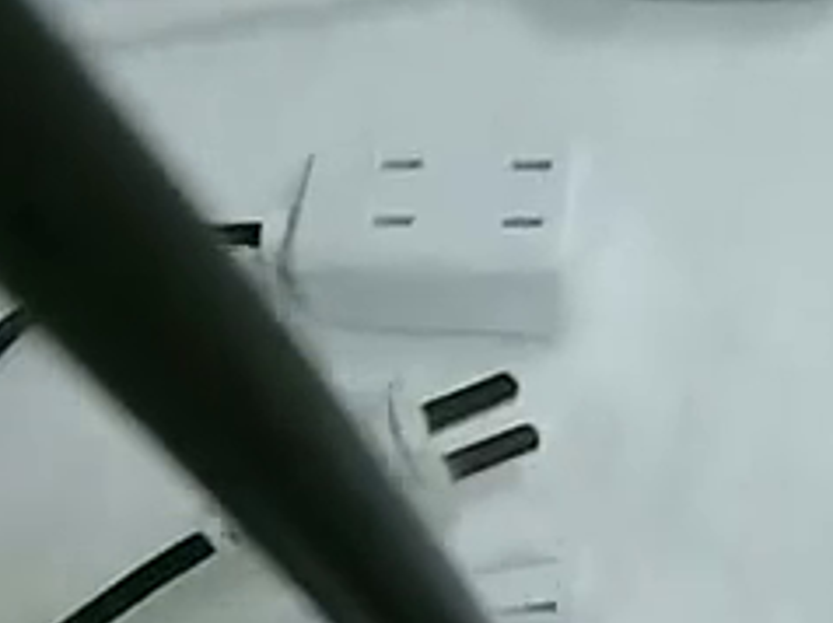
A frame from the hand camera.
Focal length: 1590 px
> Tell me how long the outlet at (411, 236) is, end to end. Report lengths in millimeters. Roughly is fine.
About 46 millimeters.
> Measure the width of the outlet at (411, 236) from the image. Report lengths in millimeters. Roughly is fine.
About 30 millimeters.
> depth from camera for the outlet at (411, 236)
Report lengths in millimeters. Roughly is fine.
About 254 millimeters.
